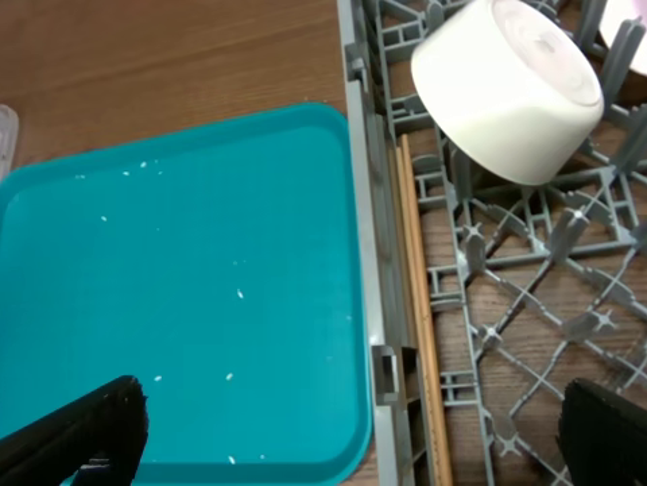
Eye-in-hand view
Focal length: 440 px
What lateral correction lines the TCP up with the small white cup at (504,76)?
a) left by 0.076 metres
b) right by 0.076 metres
b
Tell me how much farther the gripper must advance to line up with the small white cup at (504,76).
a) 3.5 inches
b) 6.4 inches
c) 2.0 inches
b
